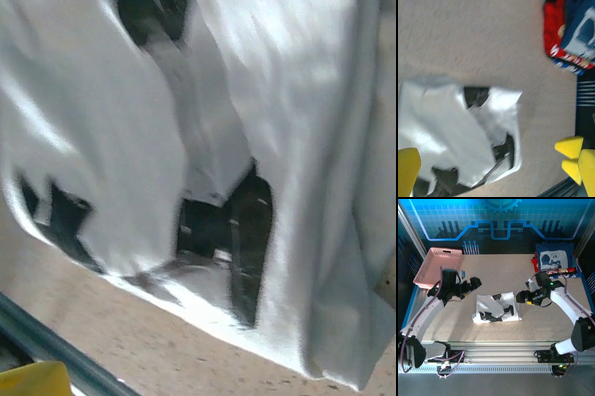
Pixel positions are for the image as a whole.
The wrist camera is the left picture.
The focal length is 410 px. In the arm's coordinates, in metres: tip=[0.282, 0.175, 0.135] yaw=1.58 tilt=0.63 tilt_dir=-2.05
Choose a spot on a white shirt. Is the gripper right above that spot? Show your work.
White shirt: pixel (211, 154)
Going straight down, the gripper lands at: (389, 259)
Gap right in the picture ≈ -0.079 m
Gap up in the picture ≈ 0.052 m
Picture right, in the arm's axes = (cos(yaw), sin(yaw)) = (cos(1.58), sin(1.58)) = (-0.009, 1.000)
Picture up, in the arm's axes = (-sin(yaw), cos(yaw)) = (-1.000, -0.009)
Move = gap right × picture right + gap up × picture up = -0.079 × (-0.009, 1.000) + 0.052 × (-1.000, -0.009) = (-0.051, -0.079) m
Target = tip + move = (0.282, 0.175) + (-0.051, -0.079) = (0.231, 0.096) m
Length of the move = √((-0.051)² + (-0.079)²) = 0.094 m
Lined up (within 0.02 m)? 0.094 ≥ 0.02, so no
